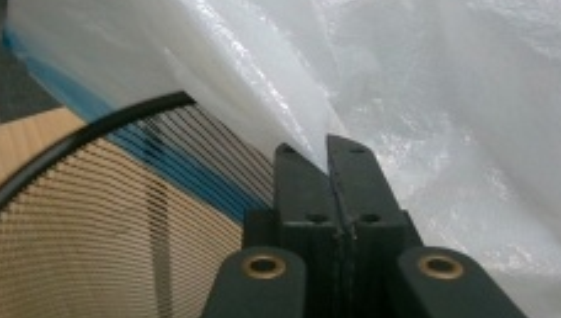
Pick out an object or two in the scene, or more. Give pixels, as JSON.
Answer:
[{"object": "film", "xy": [490, 72]}]

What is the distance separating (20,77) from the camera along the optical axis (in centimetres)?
137.6

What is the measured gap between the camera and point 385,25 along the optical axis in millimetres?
148

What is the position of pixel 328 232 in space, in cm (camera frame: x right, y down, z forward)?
(0.7, 1.1, 8.0)

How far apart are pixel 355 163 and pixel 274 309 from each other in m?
0.043

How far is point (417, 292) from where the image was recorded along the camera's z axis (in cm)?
6.5

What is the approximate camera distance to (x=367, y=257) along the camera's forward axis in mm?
79

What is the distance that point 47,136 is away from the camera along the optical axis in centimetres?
52.5

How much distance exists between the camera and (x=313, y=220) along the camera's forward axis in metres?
0.082

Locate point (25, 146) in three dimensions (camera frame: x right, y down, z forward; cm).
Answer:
(-24.7, -1.2, 51.4)

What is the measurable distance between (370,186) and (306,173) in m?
0.013

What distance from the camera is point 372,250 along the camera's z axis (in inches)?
3.10

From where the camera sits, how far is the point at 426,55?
151 millimetres
